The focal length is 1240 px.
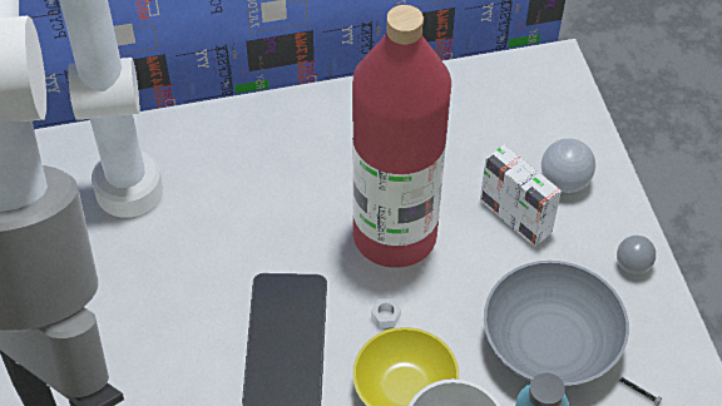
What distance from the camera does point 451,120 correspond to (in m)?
1.380

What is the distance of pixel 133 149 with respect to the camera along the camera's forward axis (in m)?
1.243

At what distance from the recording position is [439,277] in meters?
1.257

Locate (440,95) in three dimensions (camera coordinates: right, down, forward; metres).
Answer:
(0.069, -0.093, 1.083)

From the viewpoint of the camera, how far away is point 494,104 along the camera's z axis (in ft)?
4.574

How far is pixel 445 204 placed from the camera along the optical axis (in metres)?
1.311

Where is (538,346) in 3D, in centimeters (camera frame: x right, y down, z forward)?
(17.3, 14.0, 120.5)

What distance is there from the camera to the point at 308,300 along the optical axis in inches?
48.44

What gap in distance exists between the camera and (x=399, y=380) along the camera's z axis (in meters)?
1.182

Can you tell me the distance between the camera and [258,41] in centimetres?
143.7

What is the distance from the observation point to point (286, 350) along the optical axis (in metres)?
1.197
